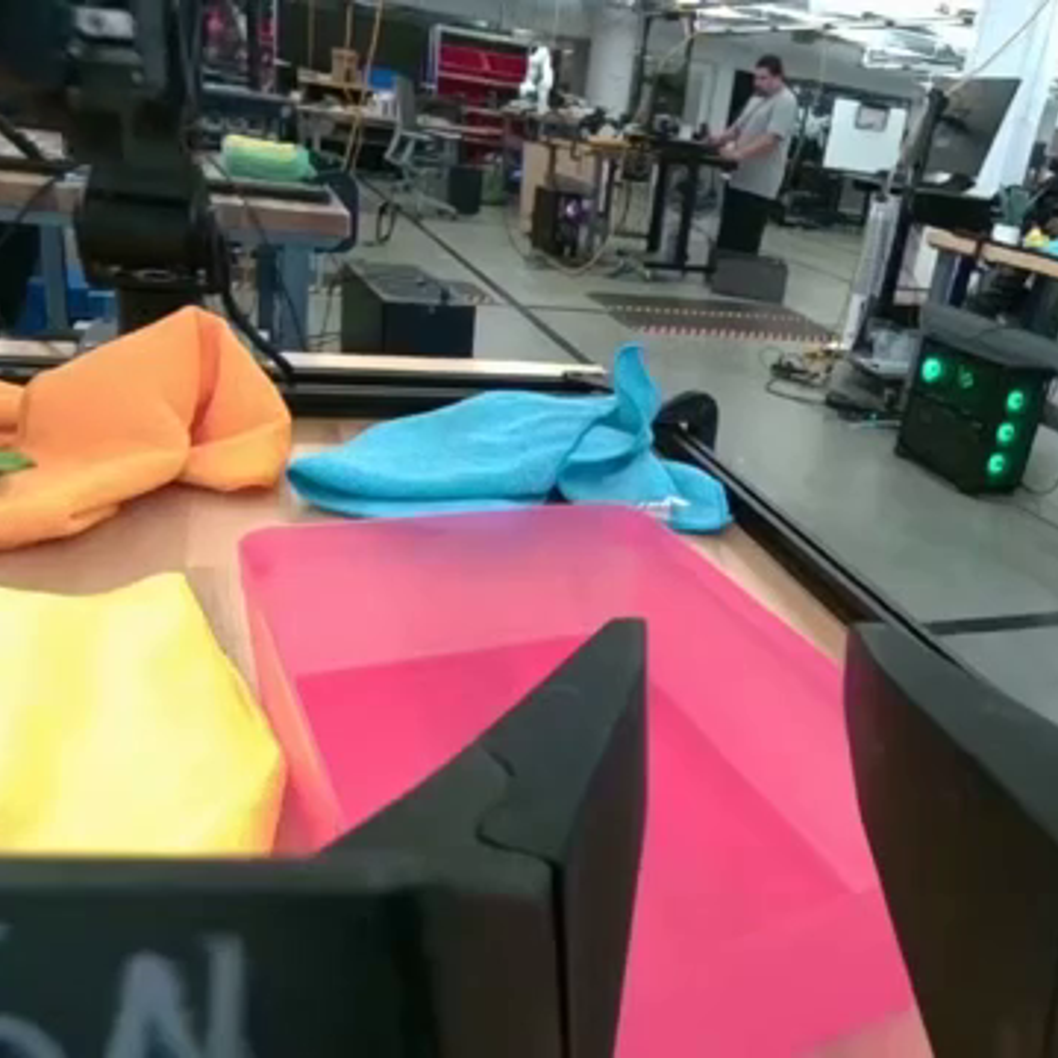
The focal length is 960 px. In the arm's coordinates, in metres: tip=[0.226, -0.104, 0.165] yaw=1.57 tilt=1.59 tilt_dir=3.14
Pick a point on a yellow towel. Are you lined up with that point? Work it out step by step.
Yellow towel: pixel (39, 721)
Where the gripper would land if it went straight down: below the picture
Error right in the picture ~ -0.222 m
Error up in the picture ~ 0.213 m
Picture right, in the arm's axes = (cos(yaw), sin(yaw)) = (cos(1.57), sin(1.57)) = (0.001, 1.000)
Picture up, in the arm's axes = (-sin(yaw), cos(yaw)) = (-1.000, 0.001)
Move = error right * picture right + error up * picture up = -0.222 * (0.001, 1.000) + 0.213 * (-1.000, 0.001) = (-0.213, -0.222) m
New position = tip + move = (0.226, -0.104) + (-0.213, -0.222) = (0.013, -0.326) m
Length of the move = sqrt((-0.213)**2 + (-0.222)**2) = 0.308 m
Lined up (within 0.02 m)? 0.308 >= 0.02, so no
